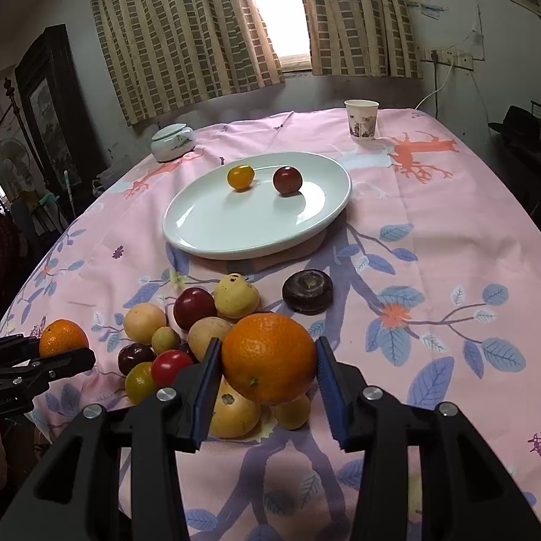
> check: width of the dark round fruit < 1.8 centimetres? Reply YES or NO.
NO
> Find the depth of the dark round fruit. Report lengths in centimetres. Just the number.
21.9
